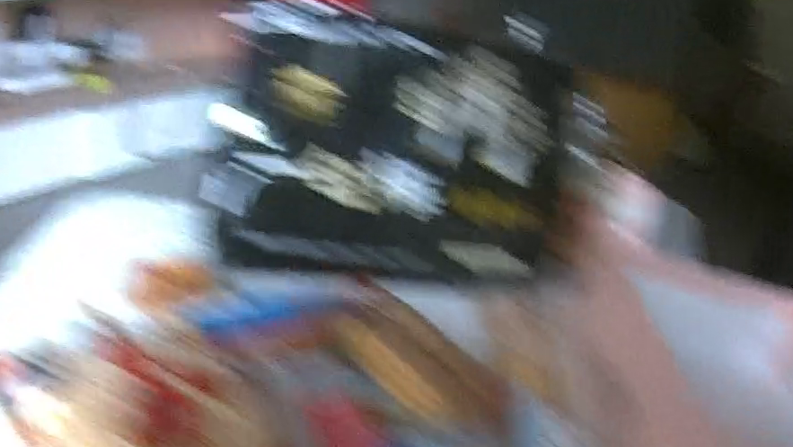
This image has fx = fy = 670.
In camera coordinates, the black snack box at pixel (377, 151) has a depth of 40 cm.
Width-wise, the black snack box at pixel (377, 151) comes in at 15 cm.
